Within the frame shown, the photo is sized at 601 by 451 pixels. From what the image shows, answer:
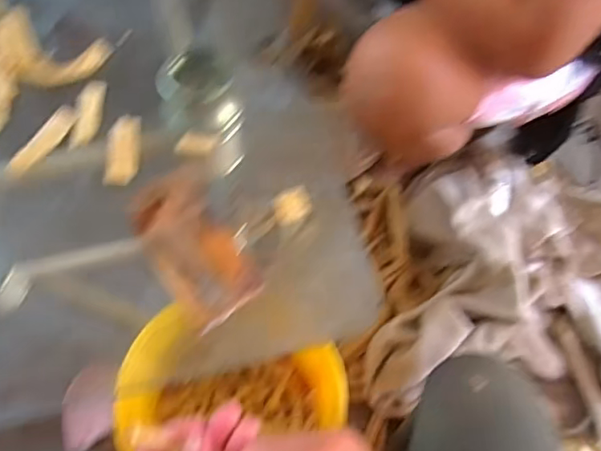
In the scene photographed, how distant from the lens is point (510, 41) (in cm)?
59.9

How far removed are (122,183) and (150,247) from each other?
3.21 inches

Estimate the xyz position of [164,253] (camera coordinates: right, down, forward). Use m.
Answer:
(-0.109, 0.022, 0.452)

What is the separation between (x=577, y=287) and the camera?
847 millimetres

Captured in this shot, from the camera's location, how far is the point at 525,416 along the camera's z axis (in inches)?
16.07

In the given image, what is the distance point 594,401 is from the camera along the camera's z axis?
815 mm

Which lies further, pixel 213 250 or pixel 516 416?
pixel 213 250

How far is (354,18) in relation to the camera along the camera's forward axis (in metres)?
1.019

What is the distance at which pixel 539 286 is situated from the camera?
835 millimetres

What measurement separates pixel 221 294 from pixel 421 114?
1.135 feet

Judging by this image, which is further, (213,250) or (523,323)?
(523,323)

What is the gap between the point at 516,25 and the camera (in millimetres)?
586

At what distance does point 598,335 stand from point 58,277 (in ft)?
2.586

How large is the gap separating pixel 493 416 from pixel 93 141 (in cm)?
41.1

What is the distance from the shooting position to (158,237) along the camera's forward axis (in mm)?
458

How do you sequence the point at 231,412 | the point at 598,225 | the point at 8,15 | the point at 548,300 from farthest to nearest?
the point at 598,225, the point at 548,300, the point at 8,15, the point at 231,412

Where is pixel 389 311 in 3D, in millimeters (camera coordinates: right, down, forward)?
(139, 135, 887)

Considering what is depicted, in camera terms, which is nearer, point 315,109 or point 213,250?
point 213,250

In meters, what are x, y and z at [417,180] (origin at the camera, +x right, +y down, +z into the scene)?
(0.196, -0.074, 0.956)

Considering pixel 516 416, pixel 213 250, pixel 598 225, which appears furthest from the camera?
pixel 598 225

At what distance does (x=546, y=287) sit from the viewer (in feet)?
2.744

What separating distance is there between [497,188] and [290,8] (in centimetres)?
46.9

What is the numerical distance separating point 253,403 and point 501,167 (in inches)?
21.14
